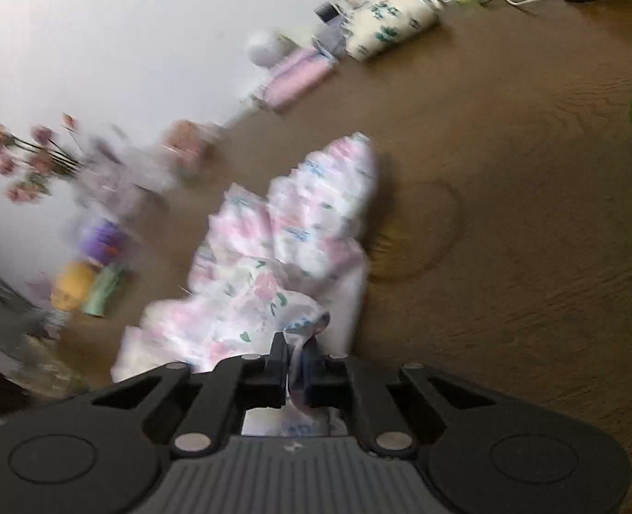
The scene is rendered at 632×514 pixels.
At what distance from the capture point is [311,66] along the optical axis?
0.517 m

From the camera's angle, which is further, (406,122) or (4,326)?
(4,326)

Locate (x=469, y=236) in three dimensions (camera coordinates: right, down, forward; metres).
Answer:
(0.076, -0.010, 0.160)

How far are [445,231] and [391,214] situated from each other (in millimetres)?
42

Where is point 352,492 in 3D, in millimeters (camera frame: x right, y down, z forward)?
(6, 36, 44)

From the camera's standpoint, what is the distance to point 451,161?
20.2cm

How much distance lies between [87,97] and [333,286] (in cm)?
100.2

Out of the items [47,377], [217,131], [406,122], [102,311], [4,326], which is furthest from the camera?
[4,326]

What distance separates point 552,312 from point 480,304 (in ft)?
0.108

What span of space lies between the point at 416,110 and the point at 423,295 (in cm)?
18.5

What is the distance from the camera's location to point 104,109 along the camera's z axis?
786mm

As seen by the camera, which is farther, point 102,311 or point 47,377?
point 102,311

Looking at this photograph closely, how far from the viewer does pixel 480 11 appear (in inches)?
13.08

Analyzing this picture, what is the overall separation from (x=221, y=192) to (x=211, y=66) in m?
0.422

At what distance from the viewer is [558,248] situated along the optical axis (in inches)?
4.84

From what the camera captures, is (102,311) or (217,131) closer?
(102,311)

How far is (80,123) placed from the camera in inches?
32.46

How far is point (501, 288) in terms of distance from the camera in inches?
5.21

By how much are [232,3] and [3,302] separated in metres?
2.930

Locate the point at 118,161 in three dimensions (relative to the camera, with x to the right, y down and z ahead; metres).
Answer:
(-0.616, -0.305, 0.929)

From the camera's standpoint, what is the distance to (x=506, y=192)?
0.160m

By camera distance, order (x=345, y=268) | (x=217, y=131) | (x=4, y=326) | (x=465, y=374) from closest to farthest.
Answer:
1. (x=465, y=374)
2. (x=345, y=268)
3. (x=217, y=131)
4. (x=4, y=326)

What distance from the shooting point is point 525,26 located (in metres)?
0.246
